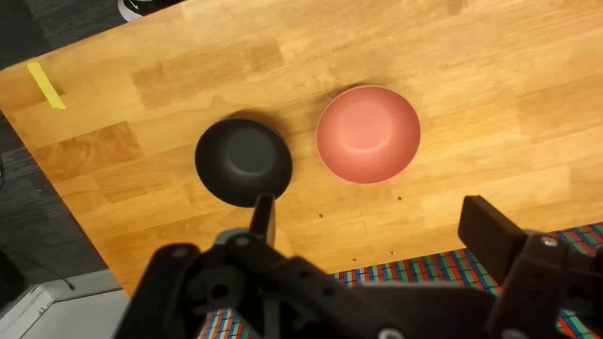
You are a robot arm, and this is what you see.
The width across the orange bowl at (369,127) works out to 169 mm.
